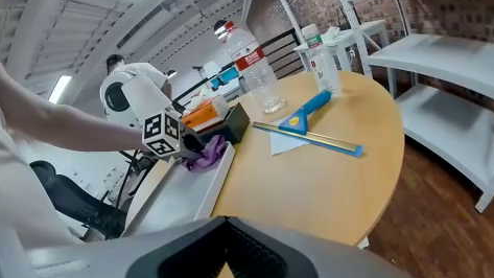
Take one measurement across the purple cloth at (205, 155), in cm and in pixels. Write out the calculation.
Real span ≈ 13.1 cm
Edges: (189, 169), (225, 140)
Span in pixels = √((225 − 189)² + (169 − 140)²) = 46 px
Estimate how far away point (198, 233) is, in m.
0.082
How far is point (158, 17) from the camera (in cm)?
236.6
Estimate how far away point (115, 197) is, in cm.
278.6
